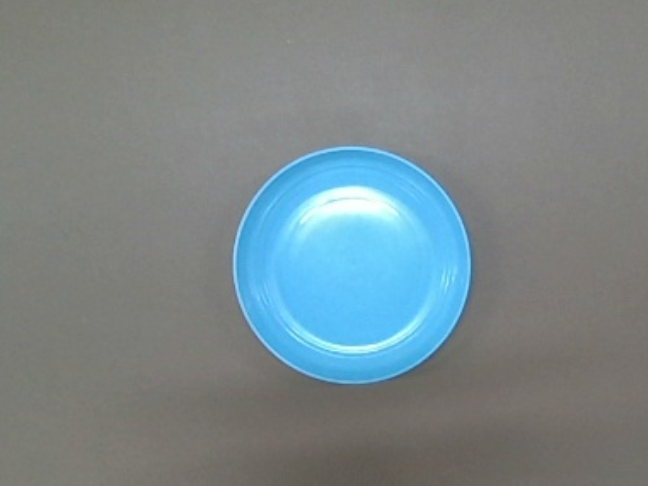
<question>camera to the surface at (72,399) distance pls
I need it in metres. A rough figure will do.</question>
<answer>0.60 m</answer>
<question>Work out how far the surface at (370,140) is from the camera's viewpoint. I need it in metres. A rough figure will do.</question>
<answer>0.57 m</answer>
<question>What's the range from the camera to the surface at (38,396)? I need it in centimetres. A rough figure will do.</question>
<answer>60 cm</answer>
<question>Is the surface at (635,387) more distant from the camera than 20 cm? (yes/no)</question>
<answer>Yes</answer>
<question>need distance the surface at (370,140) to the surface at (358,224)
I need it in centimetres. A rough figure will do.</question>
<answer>7 cm</answer>
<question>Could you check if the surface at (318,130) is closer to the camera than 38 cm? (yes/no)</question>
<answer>No</answer>
